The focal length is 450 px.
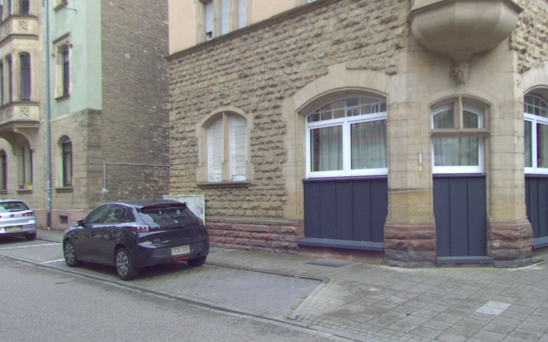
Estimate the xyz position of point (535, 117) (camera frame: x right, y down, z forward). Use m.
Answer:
(5.46, -1.09, 8.90)

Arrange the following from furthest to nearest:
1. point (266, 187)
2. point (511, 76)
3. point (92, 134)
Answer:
point (92, 134)
point (266, 187)
point (511, 76)

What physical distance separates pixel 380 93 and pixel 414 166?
5.14 ft

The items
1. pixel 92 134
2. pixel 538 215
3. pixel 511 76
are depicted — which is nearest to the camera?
pixel 511 76

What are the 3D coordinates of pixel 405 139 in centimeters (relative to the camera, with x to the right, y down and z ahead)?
(242, -56, 802)

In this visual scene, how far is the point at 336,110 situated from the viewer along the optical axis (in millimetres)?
9730

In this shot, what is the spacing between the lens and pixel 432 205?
7.92 meters

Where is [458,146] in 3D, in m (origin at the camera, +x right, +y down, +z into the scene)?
(3.64, -0.48, 8.52)

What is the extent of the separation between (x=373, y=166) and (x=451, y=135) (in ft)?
6.05

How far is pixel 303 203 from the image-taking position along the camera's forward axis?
9947mm

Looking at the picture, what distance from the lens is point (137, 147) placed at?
745 inches

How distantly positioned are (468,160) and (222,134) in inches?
252

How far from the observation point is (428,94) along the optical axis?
7987mm

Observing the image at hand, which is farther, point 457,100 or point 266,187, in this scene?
point 266,187

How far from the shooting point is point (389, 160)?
8440 mm

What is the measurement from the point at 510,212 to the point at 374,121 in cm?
319

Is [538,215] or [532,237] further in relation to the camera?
[538,215]

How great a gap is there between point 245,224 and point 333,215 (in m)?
2.56

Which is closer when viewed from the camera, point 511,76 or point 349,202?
point 511,76

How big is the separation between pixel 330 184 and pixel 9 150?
64.3ft

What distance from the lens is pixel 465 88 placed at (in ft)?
26.0

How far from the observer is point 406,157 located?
26.3ft

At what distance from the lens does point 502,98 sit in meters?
7.86
